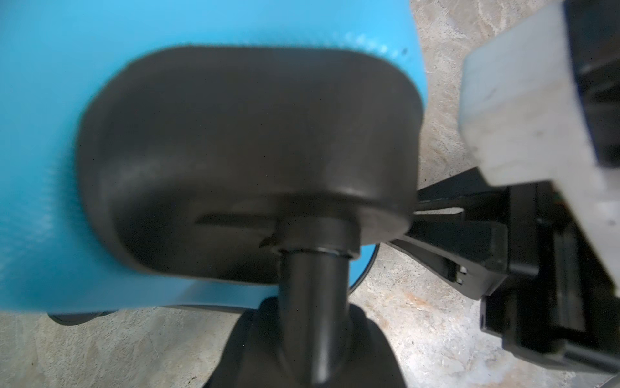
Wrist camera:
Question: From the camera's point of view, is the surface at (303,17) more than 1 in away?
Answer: Yes

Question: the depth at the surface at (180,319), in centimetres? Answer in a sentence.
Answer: From the lens, the surface at (180,319) is about 23.6 cm away.

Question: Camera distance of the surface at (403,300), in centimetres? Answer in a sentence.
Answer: Looking through the camera, the surface at (403,300) is about 22.9 cm away.

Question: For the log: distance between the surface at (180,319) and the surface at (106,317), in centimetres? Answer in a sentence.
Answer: distance from the surface at (180,319) to the surface at (106,317) is roughly 8.6 cm

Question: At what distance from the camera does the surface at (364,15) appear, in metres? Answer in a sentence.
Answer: The depth of the surface at (364,15) is 0.047 m.

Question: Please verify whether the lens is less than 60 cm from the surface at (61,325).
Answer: Yes

